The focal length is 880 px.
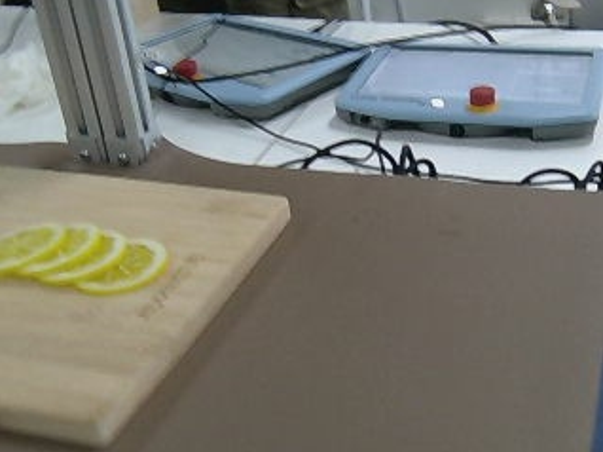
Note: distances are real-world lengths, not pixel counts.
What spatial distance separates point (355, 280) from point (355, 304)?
0.021 m

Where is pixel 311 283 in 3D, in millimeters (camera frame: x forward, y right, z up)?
(503, 6, -33)

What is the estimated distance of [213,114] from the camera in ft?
3.061

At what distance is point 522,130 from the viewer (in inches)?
32.93

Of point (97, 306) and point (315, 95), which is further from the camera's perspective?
point (315, 95)

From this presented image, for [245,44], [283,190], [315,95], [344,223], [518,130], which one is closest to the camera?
[344,223]

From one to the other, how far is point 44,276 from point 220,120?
1.442 ft

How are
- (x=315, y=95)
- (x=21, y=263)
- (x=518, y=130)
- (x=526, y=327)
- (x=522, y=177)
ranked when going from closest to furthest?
(x=526, y=327) → (x=21, y=263) → (x=522, y=177) → (x=518, y=130) → (x=315, y=95)

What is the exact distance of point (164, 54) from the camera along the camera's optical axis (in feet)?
3.412

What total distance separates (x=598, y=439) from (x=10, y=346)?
0.964 feet

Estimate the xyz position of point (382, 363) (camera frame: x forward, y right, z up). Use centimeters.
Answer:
(44.5, 4.1, -7.0)

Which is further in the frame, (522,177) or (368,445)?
(522,177)

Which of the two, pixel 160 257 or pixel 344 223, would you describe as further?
pixel 344 223

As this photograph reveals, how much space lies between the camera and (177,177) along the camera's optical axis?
2.045 ft

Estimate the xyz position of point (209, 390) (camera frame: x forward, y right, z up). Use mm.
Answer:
(444, -46, -82)

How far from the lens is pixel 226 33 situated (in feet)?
3.499

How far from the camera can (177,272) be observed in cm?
50.5

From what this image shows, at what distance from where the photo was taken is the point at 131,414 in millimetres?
436

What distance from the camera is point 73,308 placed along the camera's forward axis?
1.582 feet

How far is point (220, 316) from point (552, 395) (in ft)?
0.611

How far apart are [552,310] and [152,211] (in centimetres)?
24.9

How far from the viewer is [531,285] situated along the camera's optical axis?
481 mm

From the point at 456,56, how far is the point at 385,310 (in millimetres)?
547
